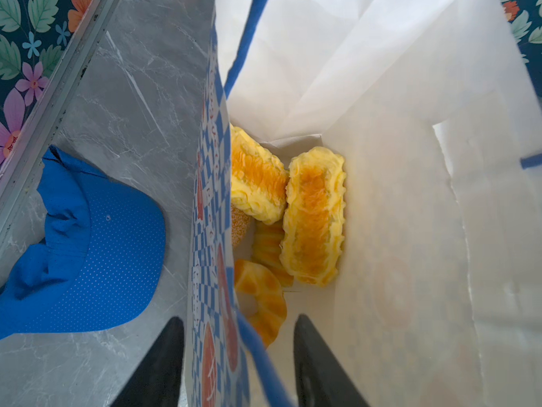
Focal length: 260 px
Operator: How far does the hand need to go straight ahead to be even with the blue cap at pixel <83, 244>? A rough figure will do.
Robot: 0.17 metres.
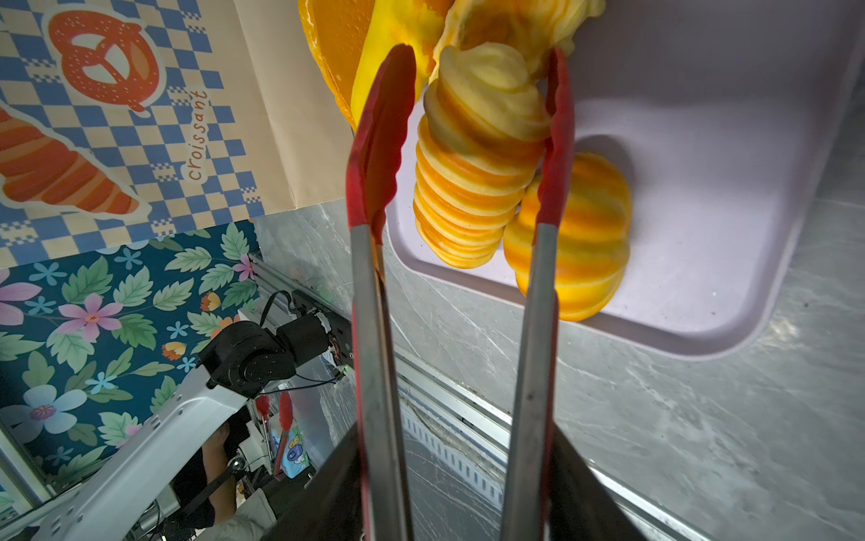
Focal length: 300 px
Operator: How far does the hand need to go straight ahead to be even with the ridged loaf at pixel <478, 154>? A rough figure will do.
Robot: 0.07 metres.
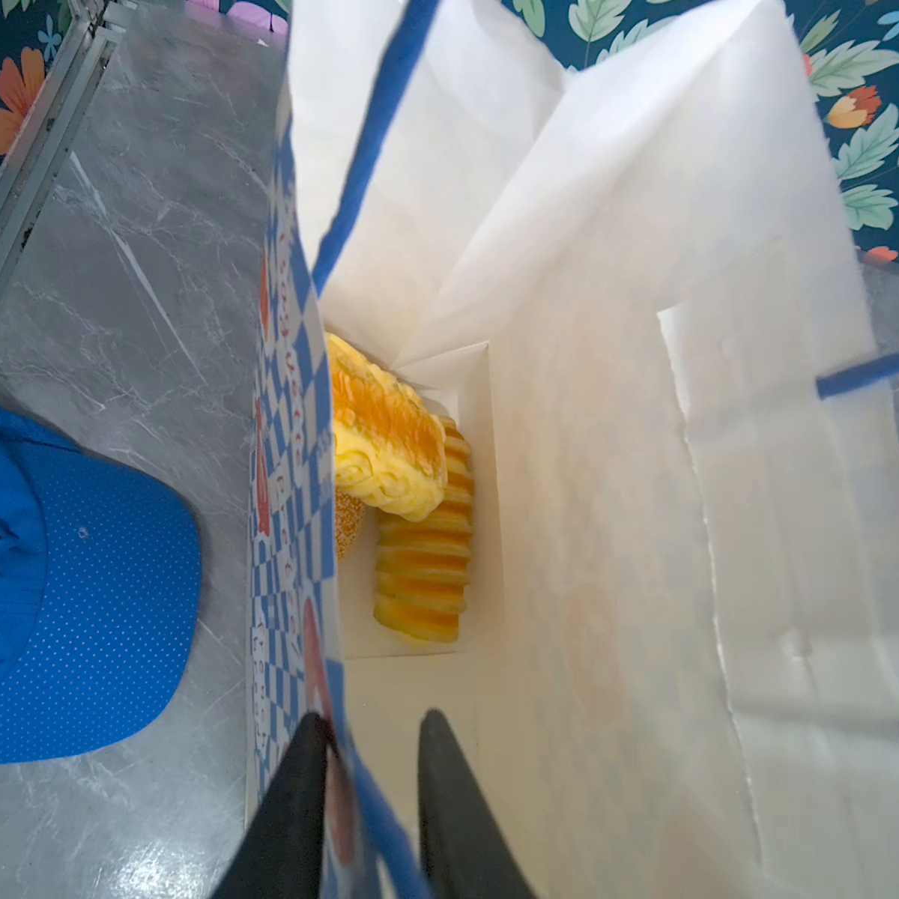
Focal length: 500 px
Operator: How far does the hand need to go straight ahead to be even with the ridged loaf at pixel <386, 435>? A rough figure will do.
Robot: 0.17 metres.
